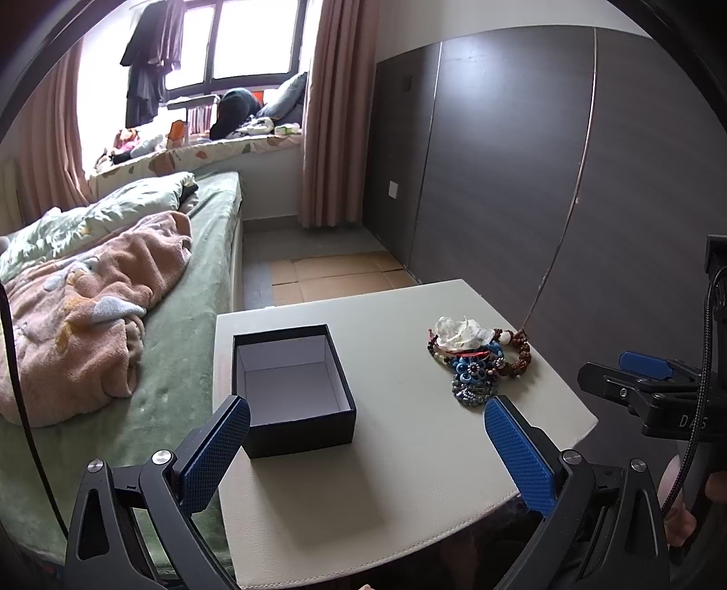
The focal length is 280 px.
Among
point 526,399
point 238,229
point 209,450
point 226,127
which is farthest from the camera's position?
point 226,127

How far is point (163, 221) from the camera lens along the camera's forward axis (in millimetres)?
514

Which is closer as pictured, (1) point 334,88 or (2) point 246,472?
(2) point 246,472

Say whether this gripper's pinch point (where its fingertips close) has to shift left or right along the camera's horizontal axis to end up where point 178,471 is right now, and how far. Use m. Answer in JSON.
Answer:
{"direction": "left", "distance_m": 0.052}

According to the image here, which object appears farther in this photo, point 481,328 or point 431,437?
point 481,328

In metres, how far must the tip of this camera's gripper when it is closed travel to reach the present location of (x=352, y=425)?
0.116

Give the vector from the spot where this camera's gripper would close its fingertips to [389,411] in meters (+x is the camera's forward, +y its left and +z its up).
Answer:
(0.152, -0.026, -0.067)

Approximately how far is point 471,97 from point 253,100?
1678 millimetres

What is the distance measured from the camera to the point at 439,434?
10.34 inches

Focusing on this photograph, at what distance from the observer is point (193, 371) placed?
0.291 metres

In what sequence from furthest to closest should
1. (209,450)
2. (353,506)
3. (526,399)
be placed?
(526,399)
(353,506)
(209,450)

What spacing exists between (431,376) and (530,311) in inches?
22.83

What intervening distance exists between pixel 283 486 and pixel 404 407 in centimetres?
15.1

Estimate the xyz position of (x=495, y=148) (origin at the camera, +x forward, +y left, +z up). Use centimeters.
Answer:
(70.6, -41.6, 53.5)

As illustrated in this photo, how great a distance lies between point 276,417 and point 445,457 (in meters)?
0.173

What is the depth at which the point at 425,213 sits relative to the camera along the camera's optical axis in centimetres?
116.8

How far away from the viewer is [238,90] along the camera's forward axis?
1.328 meters

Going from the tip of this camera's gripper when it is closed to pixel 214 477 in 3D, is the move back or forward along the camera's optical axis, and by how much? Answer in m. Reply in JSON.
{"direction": "back", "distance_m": 0.061}

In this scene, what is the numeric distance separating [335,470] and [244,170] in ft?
5.619

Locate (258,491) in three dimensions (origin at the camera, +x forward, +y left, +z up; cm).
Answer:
(19.5, 9.3, -15.3)

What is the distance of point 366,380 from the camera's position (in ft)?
1.031

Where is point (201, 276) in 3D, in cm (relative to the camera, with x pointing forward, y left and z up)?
(46.4, 31.2, 7.6)

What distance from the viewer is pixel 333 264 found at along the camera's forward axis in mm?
1418

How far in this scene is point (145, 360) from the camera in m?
0.285

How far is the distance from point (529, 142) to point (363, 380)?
784 mm

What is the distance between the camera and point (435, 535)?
0.174 metres

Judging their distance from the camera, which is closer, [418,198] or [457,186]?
[457,186]
